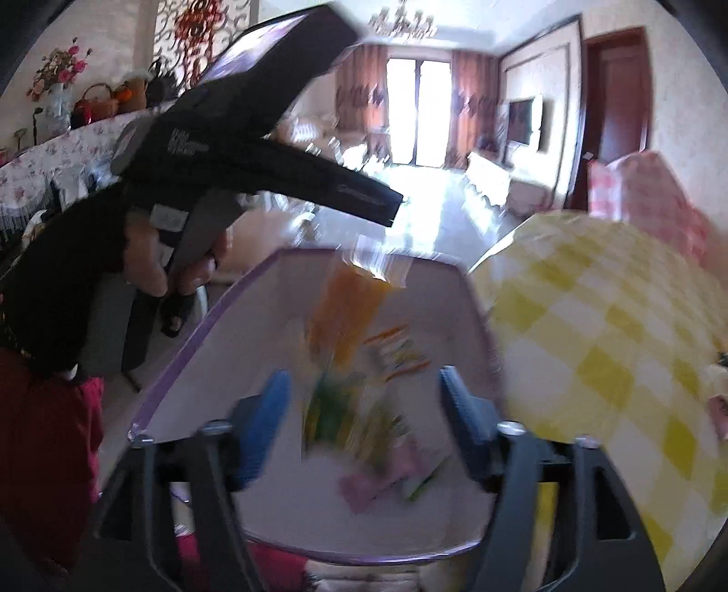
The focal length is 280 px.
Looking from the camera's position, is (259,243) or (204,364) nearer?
(204,364)

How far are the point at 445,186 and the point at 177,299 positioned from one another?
4.09 m

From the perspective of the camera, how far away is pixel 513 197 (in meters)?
2.65

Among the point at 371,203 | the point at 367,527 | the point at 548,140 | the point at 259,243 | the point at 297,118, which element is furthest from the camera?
the point at 297,118

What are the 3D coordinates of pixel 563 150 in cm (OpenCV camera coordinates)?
(201.2, -154.3, 199.6)

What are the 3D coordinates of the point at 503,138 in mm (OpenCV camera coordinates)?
(2246, -2672, 3579)

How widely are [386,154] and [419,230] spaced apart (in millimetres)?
3173

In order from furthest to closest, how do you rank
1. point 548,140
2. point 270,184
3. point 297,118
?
point 297,118, point 548,140, point 270,184

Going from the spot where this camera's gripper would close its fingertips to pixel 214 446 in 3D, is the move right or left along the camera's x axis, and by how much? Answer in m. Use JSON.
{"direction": "left", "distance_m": 0.044}

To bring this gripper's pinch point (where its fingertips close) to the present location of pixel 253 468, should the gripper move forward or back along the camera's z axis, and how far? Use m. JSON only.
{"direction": "back", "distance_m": 0.062}

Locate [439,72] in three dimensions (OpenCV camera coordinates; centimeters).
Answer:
(130.3, -407.5, 359.3)

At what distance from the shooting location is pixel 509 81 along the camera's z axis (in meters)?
2.98

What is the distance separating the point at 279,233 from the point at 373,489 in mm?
1079

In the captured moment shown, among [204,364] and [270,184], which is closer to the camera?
[270,184]

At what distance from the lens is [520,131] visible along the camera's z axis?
294.6cm

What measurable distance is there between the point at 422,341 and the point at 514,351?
16.5 centimetres

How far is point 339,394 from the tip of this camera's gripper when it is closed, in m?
0.18

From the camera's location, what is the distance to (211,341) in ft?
0.80

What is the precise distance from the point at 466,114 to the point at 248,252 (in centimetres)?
496.3

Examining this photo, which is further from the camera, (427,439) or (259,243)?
(259,243)

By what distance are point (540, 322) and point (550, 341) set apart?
25 mm

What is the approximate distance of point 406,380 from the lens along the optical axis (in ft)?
1.04

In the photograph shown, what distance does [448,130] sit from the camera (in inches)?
168.29

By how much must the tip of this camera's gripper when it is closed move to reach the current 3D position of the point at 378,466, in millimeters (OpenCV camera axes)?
(11, 118, 103)

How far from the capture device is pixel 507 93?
3.19m

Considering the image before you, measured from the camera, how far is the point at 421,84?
12.492 ft

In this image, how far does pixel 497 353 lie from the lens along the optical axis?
8.23 inches
